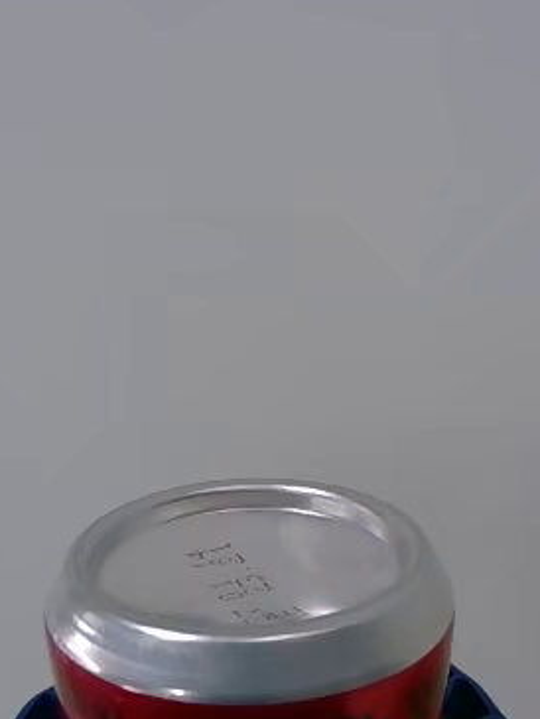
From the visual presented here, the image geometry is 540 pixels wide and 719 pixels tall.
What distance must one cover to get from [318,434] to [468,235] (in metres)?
0.097

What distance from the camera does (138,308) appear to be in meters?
0.340

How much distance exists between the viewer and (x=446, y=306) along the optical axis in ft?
0.935

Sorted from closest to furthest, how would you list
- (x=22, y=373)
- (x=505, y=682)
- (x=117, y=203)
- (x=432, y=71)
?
(x=432, y=71), (x=505, y=682), (x=117, y=203), (x=22, y=373)

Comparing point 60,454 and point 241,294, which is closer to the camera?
point 241,294

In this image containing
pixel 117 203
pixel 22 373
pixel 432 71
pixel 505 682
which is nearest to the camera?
pixel 432 71

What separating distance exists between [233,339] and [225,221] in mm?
48

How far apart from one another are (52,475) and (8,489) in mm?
27

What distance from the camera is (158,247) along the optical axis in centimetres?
33.2

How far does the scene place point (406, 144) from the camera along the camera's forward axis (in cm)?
28.3

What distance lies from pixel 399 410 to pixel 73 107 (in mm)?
187

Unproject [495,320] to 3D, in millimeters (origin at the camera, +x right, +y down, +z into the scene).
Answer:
(81, -14, 279)

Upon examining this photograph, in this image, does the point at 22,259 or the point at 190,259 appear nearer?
the point at 190,259

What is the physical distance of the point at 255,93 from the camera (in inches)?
11.96

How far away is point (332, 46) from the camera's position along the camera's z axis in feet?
0.943

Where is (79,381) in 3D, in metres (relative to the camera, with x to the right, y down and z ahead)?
(-0.088, 0.010, 0.355)

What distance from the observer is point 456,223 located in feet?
0.919

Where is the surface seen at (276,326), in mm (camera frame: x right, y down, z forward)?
(3, -13, 315)

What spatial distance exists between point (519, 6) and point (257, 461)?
0.637 feet

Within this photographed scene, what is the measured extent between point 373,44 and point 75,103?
0.423 ft

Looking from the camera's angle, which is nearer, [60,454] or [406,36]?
[406,36]

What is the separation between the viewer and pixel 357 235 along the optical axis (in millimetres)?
293

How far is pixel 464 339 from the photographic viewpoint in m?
0.284
